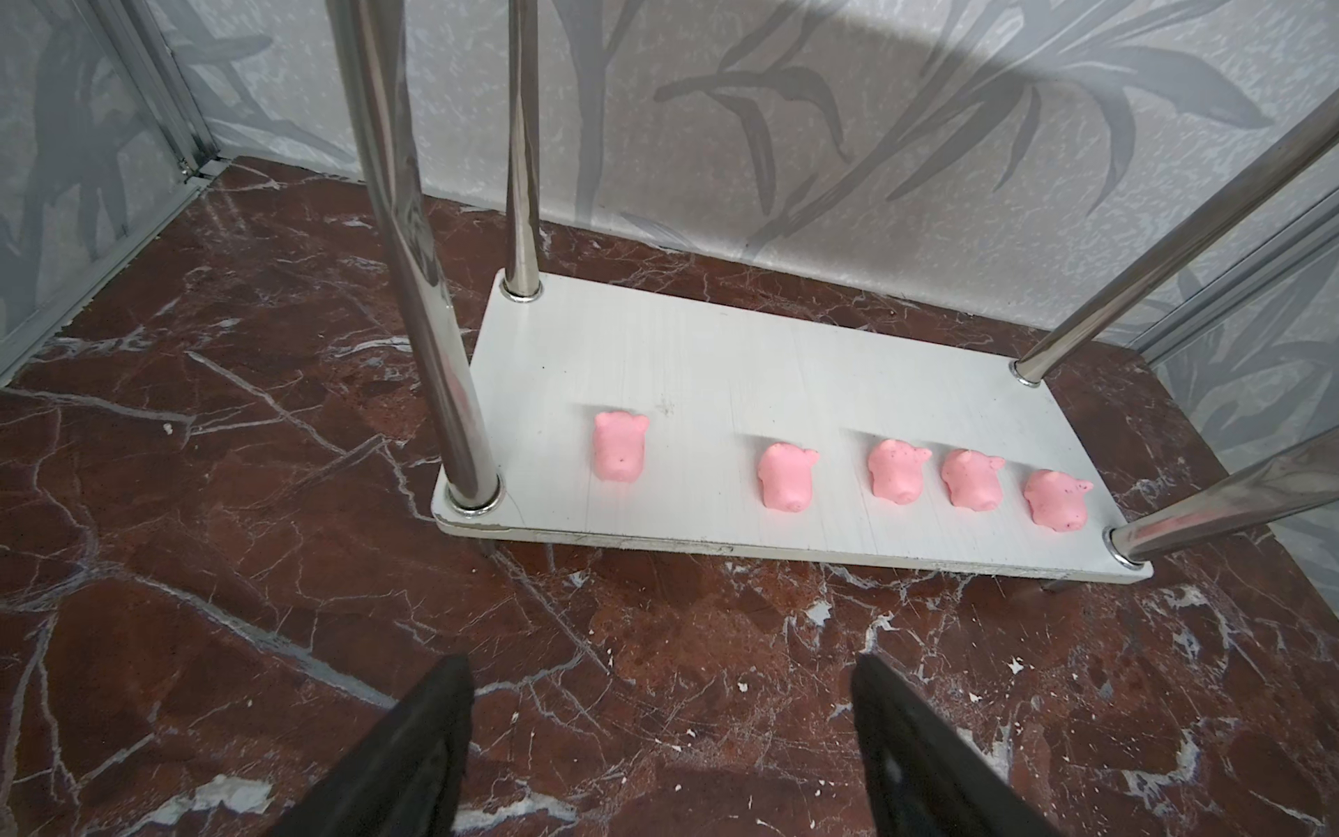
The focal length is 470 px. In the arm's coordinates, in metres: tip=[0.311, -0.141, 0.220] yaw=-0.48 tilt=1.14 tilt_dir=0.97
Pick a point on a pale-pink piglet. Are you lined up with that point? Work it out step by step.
Pale-pink piglet: pixel (895, 463)
Where the gripper would land if lowered vertically: (566, 764)
Gap right in the picture ≈ 0.189 m
Gap up in the picture ≈ 0.149 m
Picture right, in the arm's axes = (cos(yaw), sin(yaw)) = (cos(-0.48), sin(-0.48)) = (0.887, -0.462)
Picture up, in the arm's axes = (-sin(yaw), cos(yaw)) = (0.462, 0.887)
Move = gap right * picture right + gap up * picture up = 0.189 * (0.887, -0.462) + 0.149 * (0.462, 0.887) = (0.236, 0.045) m
Goal = tip + move = (0.311, -0.141) + (0.236, 0.045) = (0.547, -0.096) m
Distance to move = sqrt(0.236^2 + 0.045^2) = 0.240 m
Lined up (within 0.02 m)? 0.240 >= 0.02, so no
